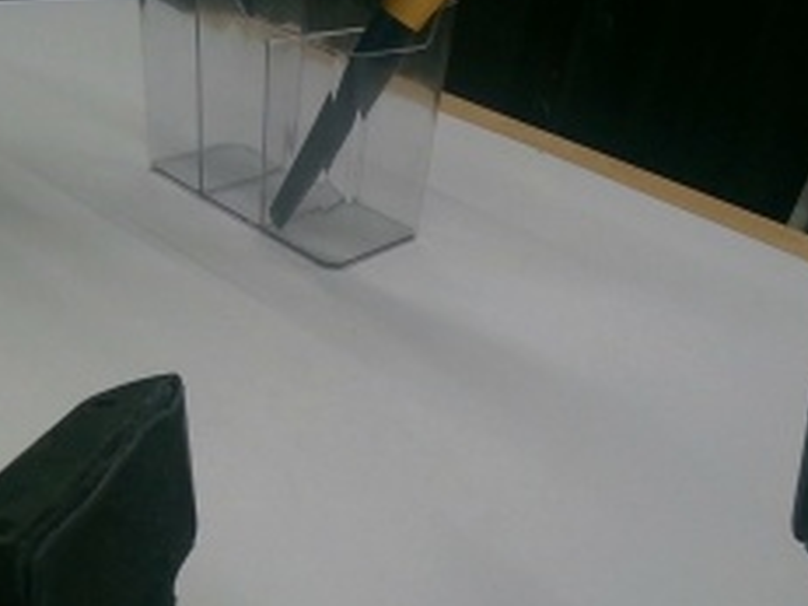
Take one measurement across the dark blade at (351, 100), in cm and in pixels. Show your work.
Real span ≈ 8.8 cm
Edge pixels: (285, 222), (394, 22)
Apparent span = sqrt((394 - 285)^2 + (222 - 22)^2) = 228 px
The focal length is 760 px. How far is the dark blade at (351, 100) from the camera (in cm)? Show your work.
Distance = focal length * real span / apparent span = 760 * 8.8 / 228 = 29.3 cm
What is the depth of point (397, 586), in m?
0.190
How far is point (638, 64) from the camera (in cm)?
151.8
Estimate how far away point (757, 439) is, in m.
0.264
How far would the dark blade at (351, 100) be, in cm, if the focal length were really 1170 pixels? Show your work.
Distance = focal length * real span / apparent span = 1170 * 8.8 / 228 = 45.2 cm
